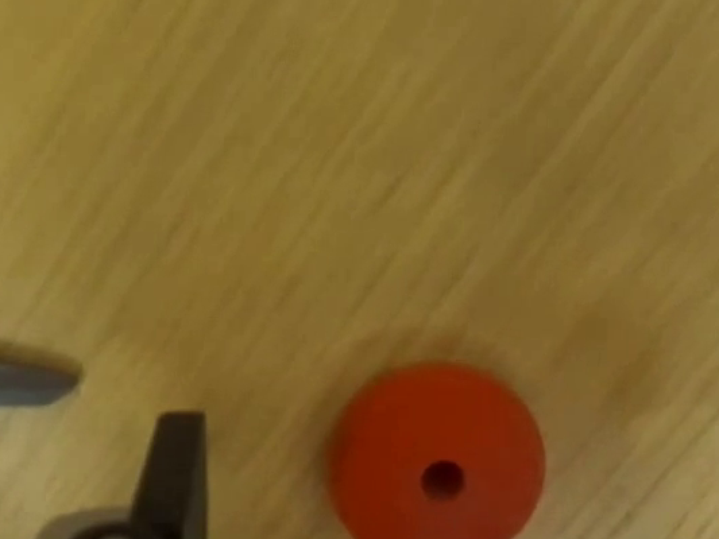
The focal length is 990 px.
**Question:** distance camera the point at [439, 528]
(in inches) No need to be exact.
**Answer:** It's 7 inches away.

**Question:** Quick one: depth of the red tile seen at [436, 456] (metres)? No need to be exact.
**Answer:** The depth is 0.17 metres.

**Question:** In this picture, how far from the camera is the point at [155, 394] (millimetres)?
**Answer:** Approximately 168 millimetres.

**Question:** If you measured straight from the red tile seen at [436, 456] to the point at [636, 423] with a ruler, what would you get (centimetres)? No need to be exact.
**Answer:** Estimated: 4 centimetres.

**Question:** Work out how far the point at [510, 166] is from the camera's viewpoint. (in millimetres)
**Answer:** Roughly 164 millimetres.

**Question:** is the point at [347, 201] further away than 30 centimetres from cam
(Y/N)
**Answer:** N

